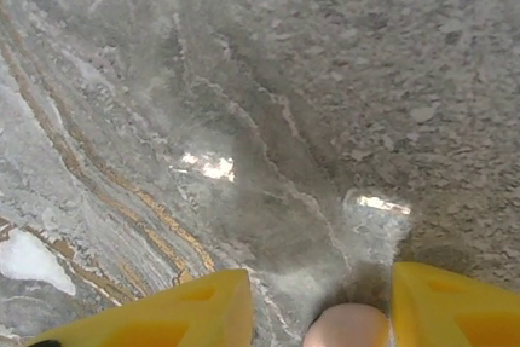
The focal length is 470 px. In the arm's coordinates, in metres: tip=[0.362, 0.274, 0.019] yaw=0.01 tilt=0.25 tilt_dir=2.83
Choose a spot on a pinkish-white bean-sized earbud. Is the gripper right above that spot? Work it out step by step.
Pinkish-white bean-sized earbud: at (346, 337)
Going straight down, the gripper lands at: (324, 274)
Offset right in the picture ≈ 0.006 m
Offset up in the picture ≈ -0.009 m
Picture right, in the arm's axes = (cos(yaw), sin(yaw)) = (cos(0.01), sin(0.01)) = (1.000, 0.010)
Picture up, in the arm's axes = (-sin(yaw), cos(yaw)) = (-0.010, 1.000)
Move = offset right * picture right + offset up * picture up = 0.006 * (1.000, 0.010) + (-0.009) * (-0.010, 1.000) = (0.006, -0.009) m
Goal = tip + move = (0.362, 0.274) + (0.006, -0.009) = (0.368, 0.265) m
Distance to move = sqrt(0.006^2 + (-0.009)^2) = 0.011 m
Lined up (within 0.02 m)? 0.011 < 0.02, so yes
